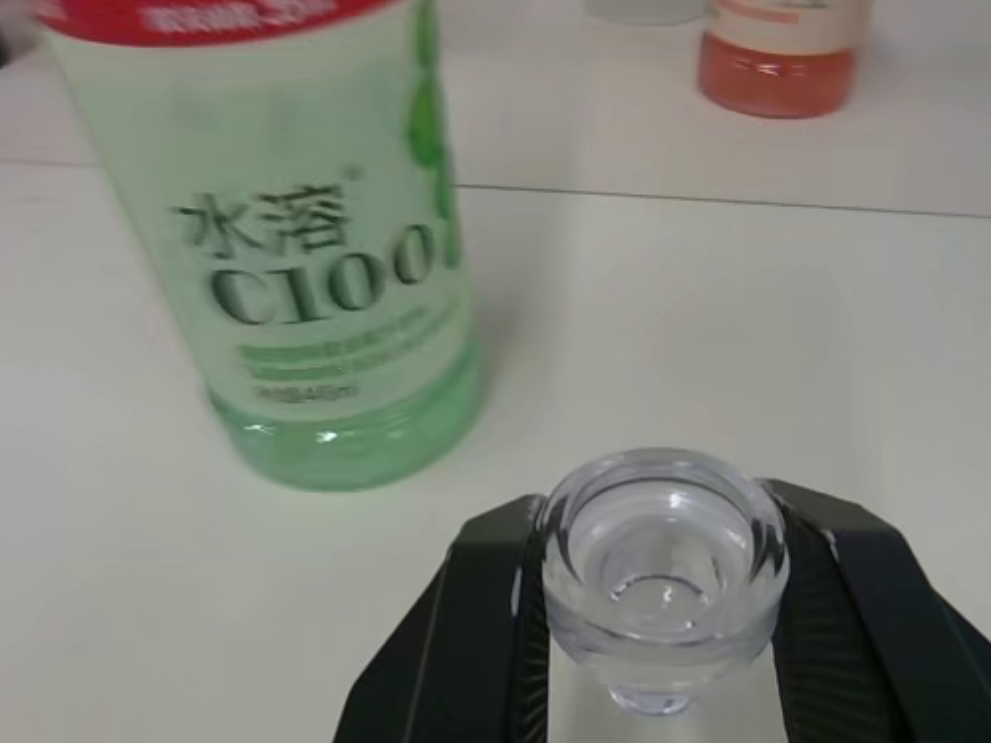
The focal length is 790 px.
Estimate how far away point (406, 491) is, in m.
0.173
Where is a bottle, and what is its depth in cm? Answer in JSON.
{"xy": [781, 42], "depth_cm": 28.2}
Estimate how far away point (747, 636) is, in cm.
8.1
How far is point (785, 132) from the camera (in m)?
0.296
